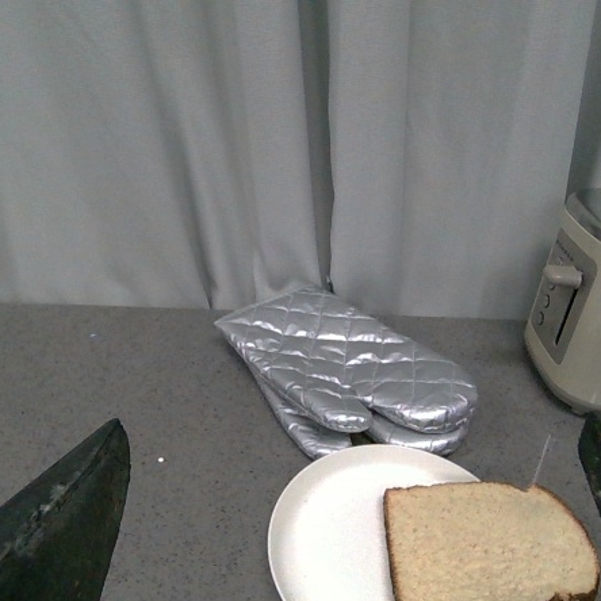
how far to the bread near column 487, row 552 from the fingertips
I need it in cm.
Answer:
The bread near column 487, row 552 lies roughly 32.3 centimeters from the fingertips.
